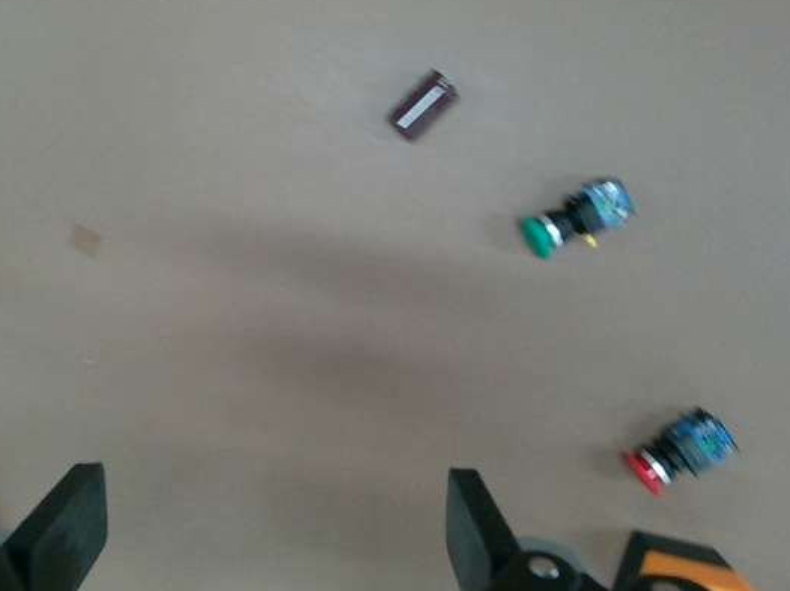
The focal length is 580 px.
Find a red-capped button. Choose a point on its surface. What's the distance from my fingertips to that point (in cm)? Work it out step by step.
Where the fingertips would meet: pixel (281, 480), depth: about 16.4 cm
Red-capped button: pixel (677, 453), depth: about 48.6 cm
Ahead = object depth - fingertip depth = 48.6 - 16.4 = 32.2 cm
Right of the fingertips: about 31.2 cm
Down from the fingertips: about 9.6 cm
Total distance = sqrt(ahead^2 + right^2 + down^2) = sqrt(32.2^2 + 31.2^2 + 9.6^2) = 45.9 cm
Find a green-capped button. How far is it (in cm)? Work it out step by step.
Position in the image: (572, 221)
Opposite edges: (528, 246), (628, 194)
Size in the image = sqrt((628 - 528)^2 + (246 - 194)^2) = 113 px
Real size: about 8.4 cm
Distance = focal length * real size / size in the image = 580 * 8.4 / 113 = 43.1 cm
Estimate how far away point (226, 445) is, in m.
0.55
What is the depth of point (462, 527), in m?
0.13
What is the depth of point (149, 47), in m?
0.49
